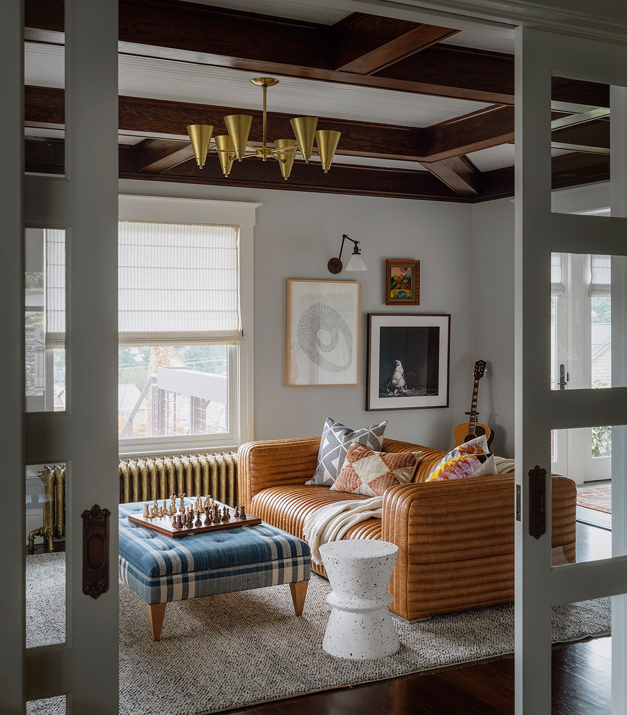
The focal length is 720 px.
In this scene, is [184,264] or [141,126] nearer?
[141,126]

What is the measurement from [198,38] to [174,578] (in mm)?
2425

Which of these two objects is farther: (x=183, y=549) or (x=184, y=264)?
(x=184, y=264)

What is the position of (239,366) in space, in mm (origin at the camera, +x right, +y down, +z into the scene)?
(-600, 73, 5832)

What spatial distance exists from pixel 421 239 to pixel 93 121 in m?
5.36

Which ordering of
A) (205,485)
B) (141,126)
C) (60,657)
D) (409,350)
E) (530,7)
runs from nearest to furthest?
1. (60,657)
2. (530,7)
3. (141,126)
4. (205,485)
5. (409,350)

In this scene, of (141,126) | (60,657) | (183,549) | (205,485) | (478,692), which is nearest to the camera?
(60,657)

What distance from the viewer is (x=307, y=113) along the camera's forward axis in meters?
4.66

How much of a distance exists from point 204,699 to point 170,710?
0.15m

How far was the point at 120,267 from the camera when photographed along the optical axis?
5.43 meters

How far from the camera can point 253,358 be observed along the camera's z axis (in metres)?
5.90

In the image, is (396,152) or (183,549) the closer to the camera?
(183,549)

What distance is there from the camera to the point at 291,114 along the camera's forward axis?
4.67 meters

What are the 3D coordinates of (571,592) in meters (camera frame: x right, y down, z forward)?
(0.70, 0.64, 1.96)

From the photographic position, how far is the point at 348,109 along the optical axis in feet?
14.8

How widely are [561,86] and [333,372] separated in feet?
14.3

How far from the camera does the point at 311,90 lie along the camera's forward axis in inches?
162

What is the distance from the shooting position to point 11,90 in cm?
135

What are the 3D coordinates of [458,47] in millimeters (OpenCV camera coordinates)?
(680, -1448, 3361)

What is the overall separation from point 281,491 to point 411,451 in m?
0.95

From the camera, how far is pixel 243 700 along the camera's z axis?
2896mm

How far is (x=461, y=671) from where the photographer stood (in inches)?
125

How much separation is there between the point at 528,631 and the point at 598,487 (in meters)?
0.47
